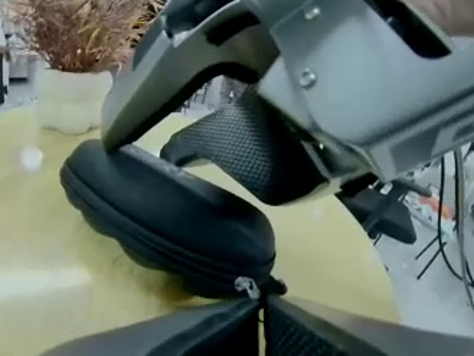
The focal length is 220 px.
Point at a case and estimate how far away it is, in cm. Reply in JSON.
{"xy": [159, 208], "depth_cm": 9.9}
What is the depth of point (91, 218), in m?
0.107
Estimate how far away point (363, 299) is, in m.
0.156
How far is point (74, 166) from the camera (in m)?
0.111
